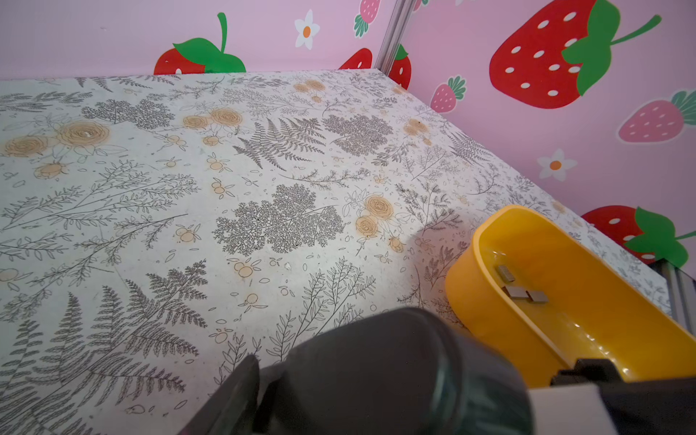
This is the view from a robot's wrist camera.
The distance between the lens and the point at (146, 254) is 0.198 m.
Of the point at (543, 137) and the point at (303, 178), the camera is closer to the point at (303, 178).
Looking at the point at (425, 152) and the point at (558, 282), the camera sits closer to the point at (558, 282).
The direct distance between the point at (543, 137) and the point at (303, 178) works out to 0.531 m.
Looking through the camera, the point at (320, 153) is about 0.349 m away.
